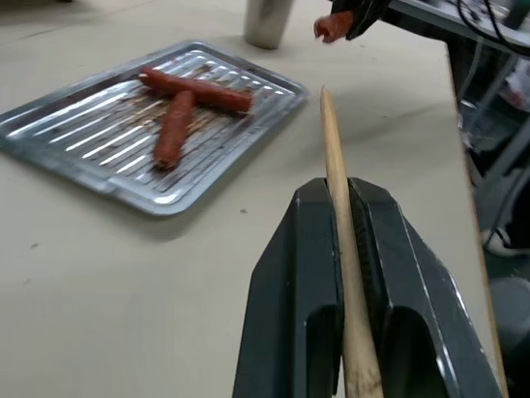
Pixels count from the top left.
How far into the scene is the steel cup, counting from the camera (centimeters)?
44.5 centimeters
is the held sausage thinner than 3.6 centimeters across
Write 1 for yes and 0 for no.
1
depth from camera for the held sausage
Measure in centimeters.
31.5 centimeters
